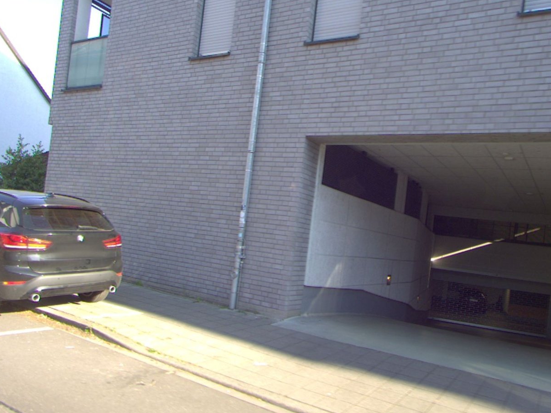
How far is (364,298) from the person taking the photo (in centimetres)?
1020

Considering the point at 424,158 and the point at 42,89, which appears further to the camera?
the point at 42,89

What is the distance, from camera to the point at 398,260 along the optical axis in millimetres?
11792

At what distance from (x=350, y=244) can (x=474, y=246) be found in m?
12.6

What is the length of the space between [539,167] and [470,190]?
13.7 feet

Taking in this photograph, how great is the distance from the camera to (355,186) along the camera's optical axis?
31.1 ft

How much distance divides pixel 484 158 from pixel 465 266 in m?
11.9

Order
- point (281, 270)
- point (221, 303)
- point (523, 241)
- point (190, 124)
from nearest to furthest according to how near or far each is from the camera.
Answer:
point (281, 270)
point (221, 303)
point (190, 124)
point (523, 241)

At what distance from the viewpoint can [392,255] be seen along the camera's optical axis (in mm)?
11413

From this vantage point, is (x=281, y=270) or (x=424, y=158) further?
(x=424, y=158)

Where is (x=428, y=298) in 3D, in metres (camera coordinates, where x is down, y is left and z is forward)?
(4.05, -6.97, 19.81)

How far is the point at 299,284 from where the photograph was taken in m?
7.74

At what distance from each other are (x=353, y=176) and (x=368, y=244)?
5.38ft

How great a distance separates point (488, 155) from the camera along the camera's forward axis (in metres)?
8.59

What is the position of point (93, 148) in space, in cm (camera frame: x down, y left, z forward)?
(-125, 412, 1086)

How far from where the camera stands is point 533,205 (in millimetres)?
14487

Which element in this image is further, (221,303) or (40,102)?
(40,102)

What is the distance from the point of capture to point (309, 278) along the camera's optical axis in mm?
7944

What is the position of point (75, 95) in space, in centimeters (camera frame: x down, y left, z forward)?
(-254, 476, 1152)

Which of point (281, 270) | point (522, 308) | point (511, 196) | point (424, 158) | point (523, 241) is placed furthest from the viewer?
point (522, 308)

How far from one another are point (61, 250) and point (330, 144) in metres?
4.53

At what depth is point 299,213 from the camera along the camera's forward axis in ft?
24.9

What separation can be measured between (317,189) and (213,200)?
1.98 m
